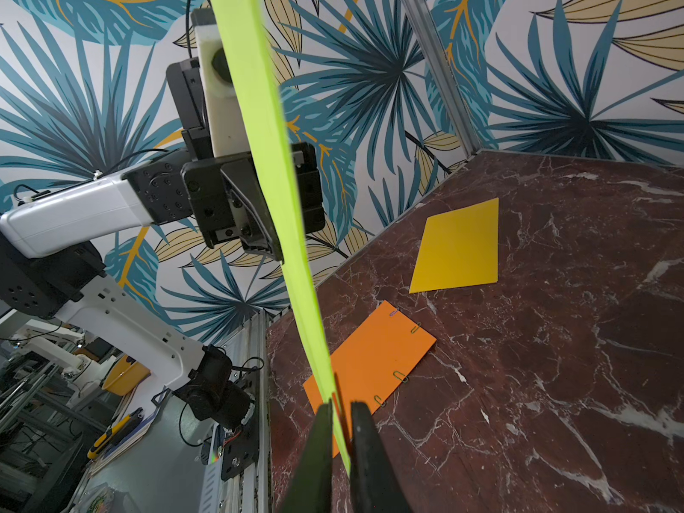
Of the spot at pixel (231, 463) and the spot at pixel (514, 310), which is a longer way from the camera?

the spot at pixel (231, 463)

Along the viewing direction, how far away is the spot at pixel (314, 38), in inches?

about 24.8 inches

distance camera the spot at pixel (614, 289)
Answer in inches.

about 13.3 inches

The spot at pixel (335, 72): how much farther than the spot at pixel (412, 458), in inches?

about 12.8 inches

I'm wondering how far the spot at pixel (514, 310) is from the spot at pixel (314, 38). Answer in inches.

about 25.2 inches

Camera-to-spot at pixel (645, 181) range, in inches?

about 16.1 inches

